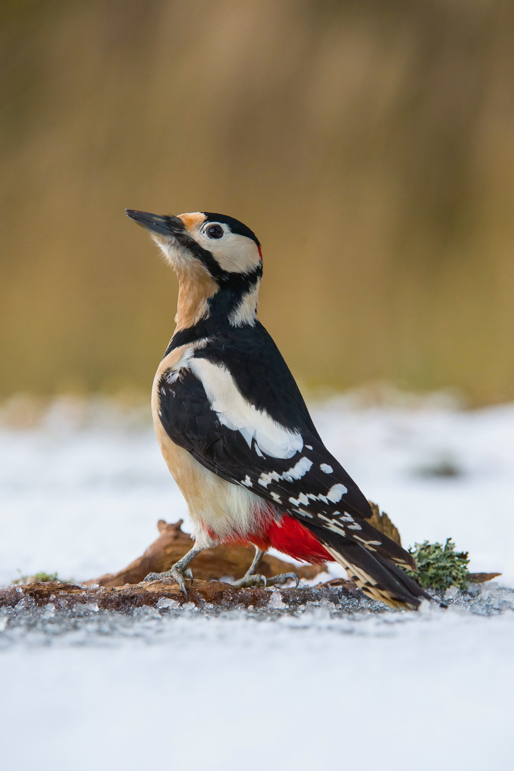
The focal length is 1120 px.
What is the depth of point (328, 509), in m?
0.517
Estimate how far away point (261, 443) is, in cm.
53.6
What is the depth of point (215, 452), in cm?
54.0
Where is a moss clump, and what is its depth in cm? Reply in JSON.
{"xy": [440, 566], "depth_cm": 58.1}
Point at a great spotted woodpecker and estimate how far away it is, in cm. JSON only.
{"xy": [253, 422], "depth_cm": 54.4}
